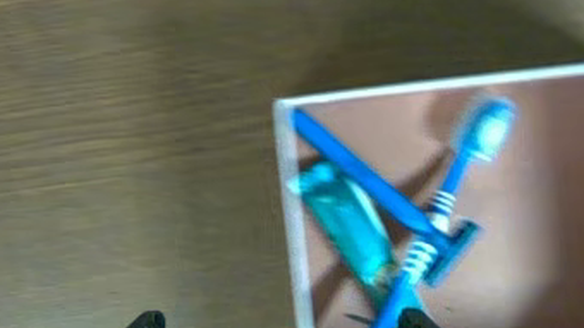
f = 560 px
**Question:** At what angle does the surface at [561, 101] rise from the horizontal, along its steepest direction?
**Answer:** 2 degrees

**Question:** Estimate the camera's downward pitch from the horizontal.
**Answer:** 86 degrees

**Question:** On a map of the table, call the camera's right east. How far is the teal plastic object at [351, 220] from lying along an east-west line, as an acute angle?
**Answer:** 55 degrees

